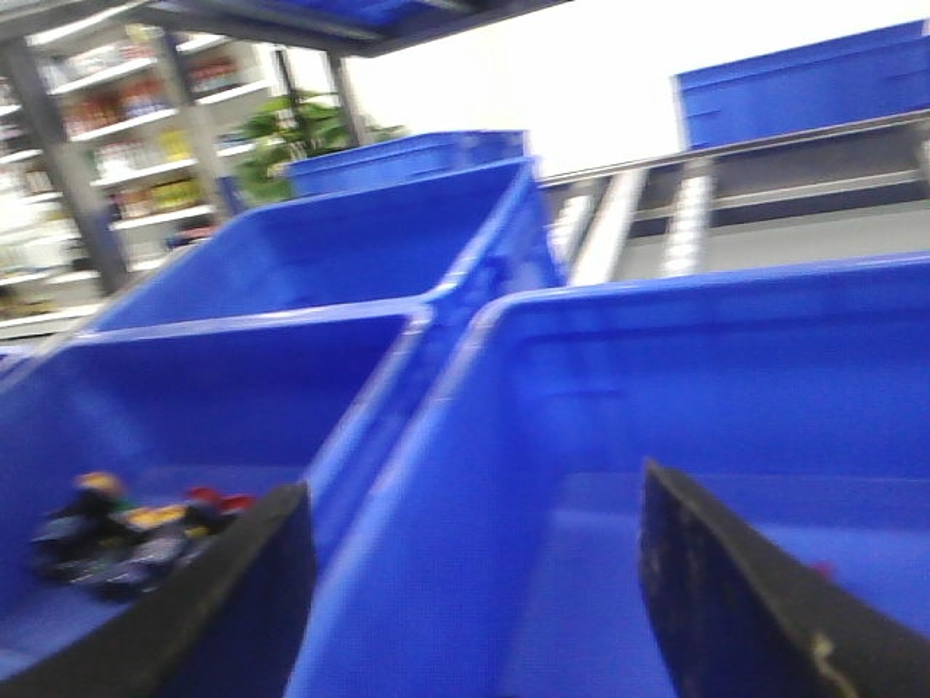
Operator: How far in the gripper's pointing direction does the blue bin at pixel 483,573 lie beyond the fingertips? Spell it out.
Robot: Twenty-five centimetres
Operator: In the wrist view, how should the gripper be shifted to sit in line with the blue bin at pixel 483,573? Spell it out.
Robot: Right by one centimetre, down by twenty-one centimetres
